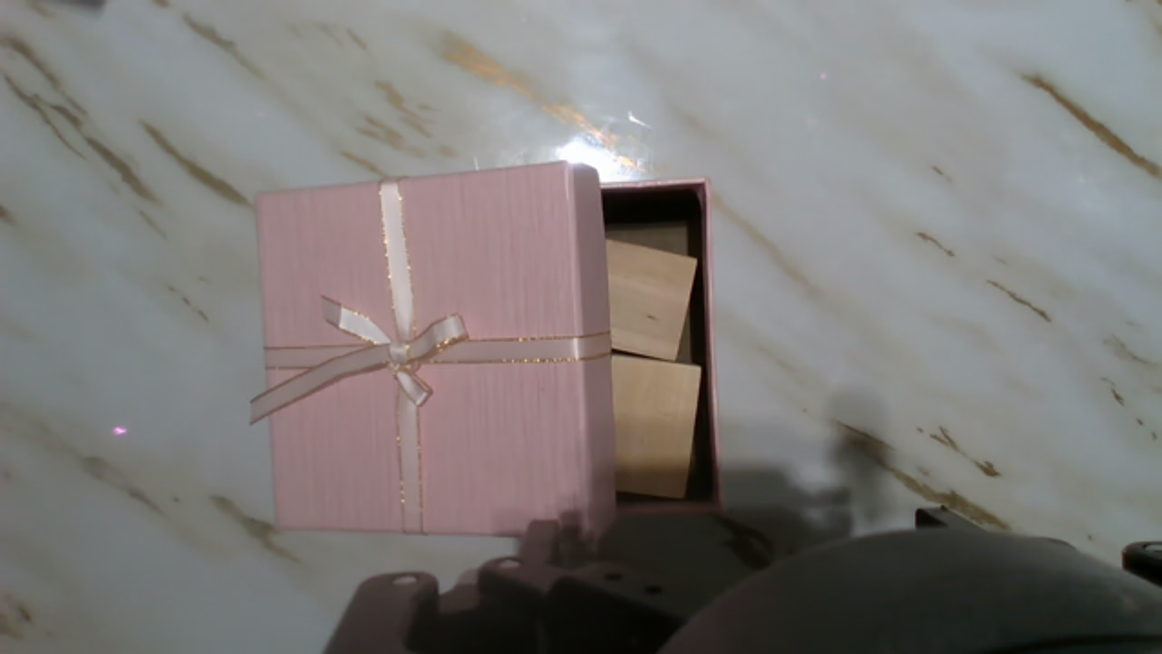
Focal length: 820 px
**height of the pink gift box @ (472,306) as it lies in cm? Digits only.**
10.6

